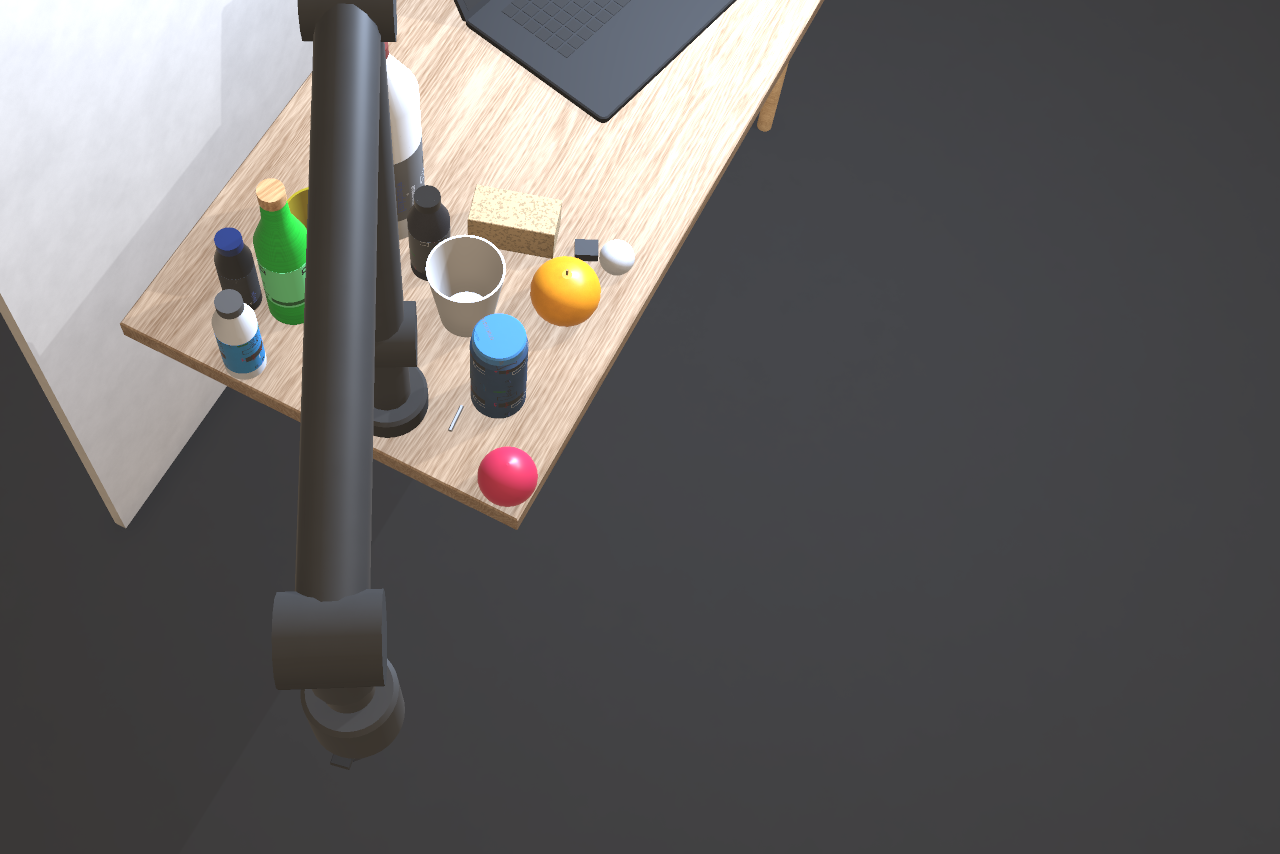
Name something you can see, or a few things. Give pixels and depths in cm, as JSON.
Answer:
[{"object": "bottle", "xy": [426, 227], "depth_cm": 179.2}]

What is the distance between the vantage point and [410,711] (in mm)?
2477

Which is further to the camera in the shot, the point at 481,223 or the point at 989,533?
the point at 989,533

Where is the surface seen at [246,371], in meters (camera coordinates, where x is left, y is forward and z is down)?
(0.445, 1.794, -0.063)

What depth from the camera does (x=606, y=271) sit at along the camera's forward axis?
1.897 metres

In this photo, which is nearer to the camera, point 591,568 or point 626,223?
point 626,223

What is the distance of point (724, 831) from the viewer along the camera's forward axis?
2.438 meters

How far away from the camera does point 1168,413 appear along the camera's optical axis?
283.2cm

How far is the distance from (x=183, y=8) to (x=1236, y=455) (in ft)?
6.258

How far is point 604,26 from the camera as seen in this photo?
206.4cm

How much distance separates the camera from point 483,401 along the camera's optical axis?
5.843 ft

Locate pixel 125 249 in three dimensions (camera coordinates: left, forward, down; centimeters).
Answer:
(69.4, 214.3, -24.0)

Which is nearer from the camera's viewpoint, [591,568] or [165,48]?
[165,48]

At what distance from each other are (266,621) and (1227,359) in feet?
5.768

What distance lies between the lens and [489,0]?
2.065 meters

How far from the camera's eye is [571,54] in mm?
2040

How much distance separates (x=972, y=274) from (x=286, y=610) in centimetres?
205.3

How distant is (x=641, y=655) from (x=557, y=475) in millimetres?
342
